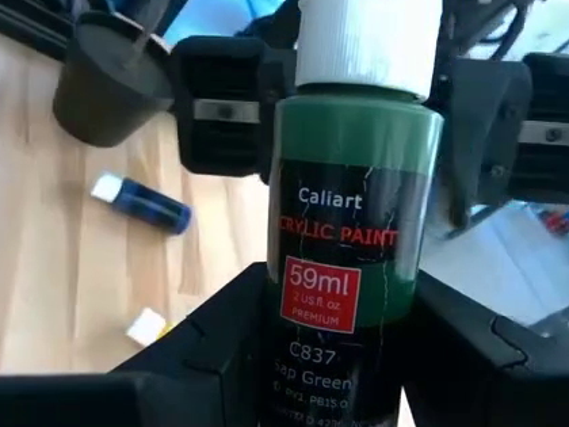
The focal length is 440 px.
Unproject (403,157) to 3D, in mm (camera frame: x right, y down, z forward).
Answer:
(20, -10, 75)

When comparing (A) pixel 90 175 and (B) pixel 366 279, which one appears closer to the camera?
(B) pixel 366 279

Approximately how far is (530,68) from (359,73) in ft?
0.442

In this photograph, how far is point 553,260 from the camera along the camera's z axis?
13.646 feet

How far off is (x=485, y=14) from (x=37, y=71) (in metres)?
0.461

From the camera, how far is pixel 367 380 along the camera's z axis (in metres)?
0.080

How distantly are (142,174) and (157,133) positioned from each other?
84mm

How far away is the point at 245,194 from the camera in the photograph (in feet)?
2.054

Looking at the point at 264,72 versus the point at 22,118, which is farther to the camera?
the point at 22,118

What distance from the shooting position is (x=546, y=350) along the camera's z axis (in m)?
0.065

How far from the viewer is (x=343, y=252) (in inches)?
3.01

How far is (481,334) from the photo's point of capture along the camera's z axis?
0.231 feet

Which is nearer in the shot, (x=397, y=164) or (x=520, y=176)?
(x=397, y=164)

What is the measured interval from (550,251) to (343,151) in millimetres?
4873

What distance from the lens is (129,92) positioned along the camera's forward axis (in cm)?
43.2

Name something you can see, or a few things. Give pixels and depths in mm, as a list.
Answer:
- green paint bottle [354,201]: 75 mm

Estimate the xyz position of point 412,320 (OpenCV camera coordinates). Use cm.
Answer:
(2.6, 2.1, 8.8)

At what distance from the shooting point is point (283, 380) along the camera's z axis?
0.268 ft
